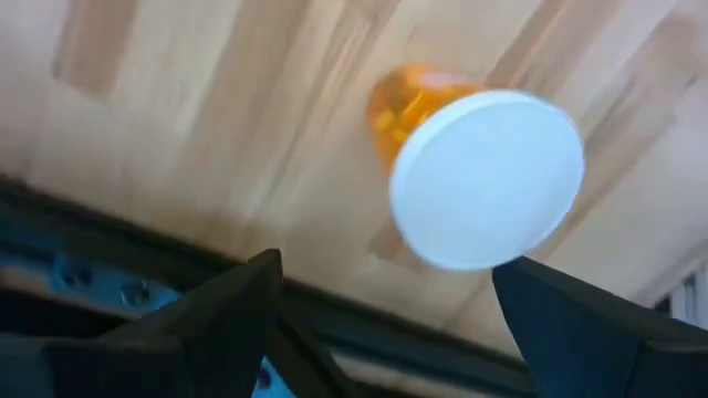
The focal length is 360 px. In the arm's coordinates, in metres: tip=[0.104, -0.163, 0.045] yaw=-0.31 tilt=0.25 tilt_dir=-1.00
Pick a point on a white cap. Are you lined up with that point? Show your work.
White cap: pixel (488, 178)
Going straight down, the gripper lands at: (359, 194)
Gap right in the image: about 0.016 m
Gap up in the image: about 0.036 m
Image right, in the arm's axes = (cos(yaw), sin(yaw)) = (cos(-0.31), sin(-0.31)) = (0.952, -0.305)
Image up, in the arm's axes = (-sin(yaw), cos(yaw)) = (0.305, 0.952)
Move = gap right * image right + gap up * image up = 0.016 * (0.952, -0.305) + 0.036 * (0.305, 0.952) = (0.026, 0.029) m
Goal = tip + move = (0.104, -0.163) + (0.026, 0.029) = (0.130, -0.134) m
Length of the move = sqrt(0.026^2 + 0.029^2) = 0.039 m
Lined up (within 0.02 m)? 0.039 >= 0.02, so no
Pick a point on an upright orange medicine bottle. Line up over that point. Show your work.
Upright orange medicine bottle: pixel (405, 102)
Going straight down, the gripper lands at: (359, 194)
Gap right in the image: about 0.011 m
Gap up in the image: about 0.042 m
Image right, in the arm's axes = (cos(yaw), sin(yaw)) = (cos(-0.31), sin(-0.31)) = (0.952, -0.305)
Image up, in the arm's axes = (-sin(yaw), cos(yaw)) = (0.305, 0.952)
Move = gap right * image right + gap up * image up = 0.011 * (0.952, -0.305) + 0.042 * (0.305, 0.952) = (0.023, 0.037) m
Goal = tip + move = (0.104, -0.163) + (0.023, 0.037) = (0.127, -0.126) m
Length of the move = sqrt(0.023^2 + 0.037^2) = 0.044 m
Lined up before the move (within 0.02 m)? 0.044 >= 0.02, so no
